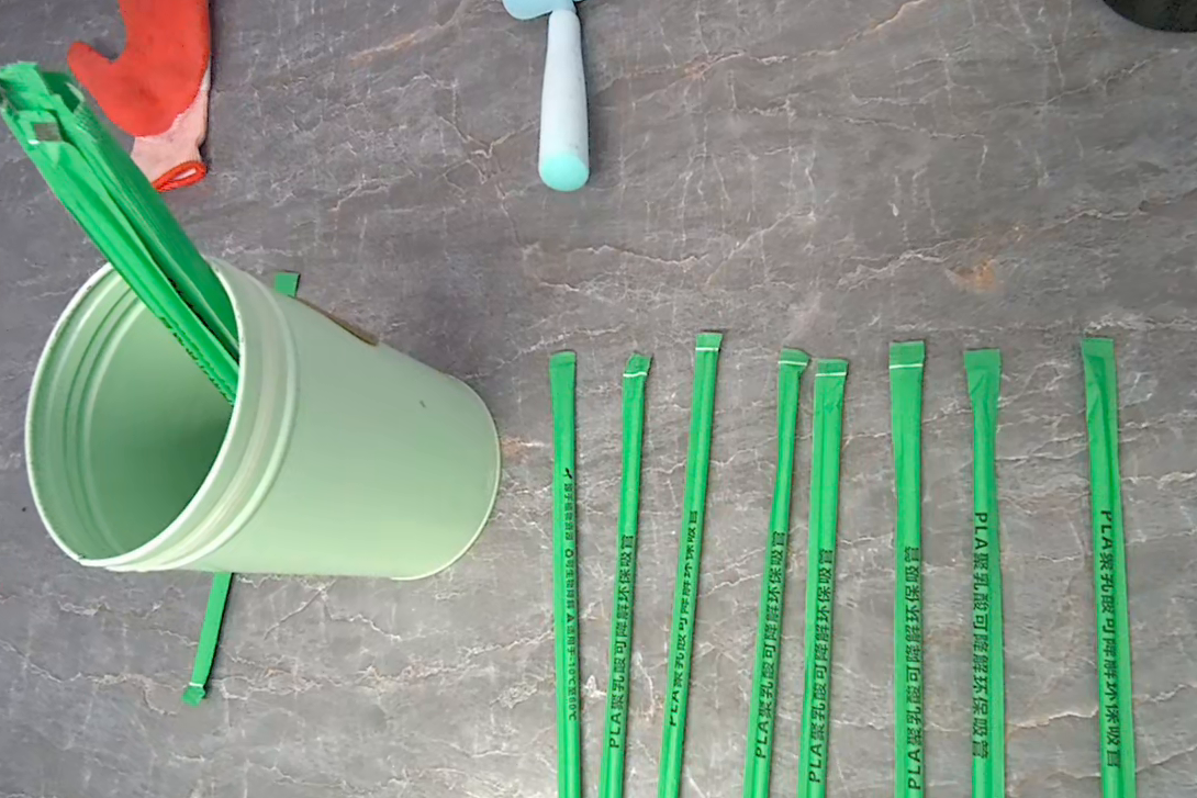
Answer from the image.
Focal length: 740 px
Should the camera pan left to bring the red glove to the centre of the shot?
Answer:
yes
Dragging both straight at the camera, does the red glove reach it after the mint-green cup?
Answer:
yes
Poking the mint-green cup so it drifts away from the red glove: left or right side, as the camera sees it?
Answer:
left
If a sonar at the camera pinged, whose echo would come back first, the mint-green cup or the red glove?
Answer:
the mint-green cup
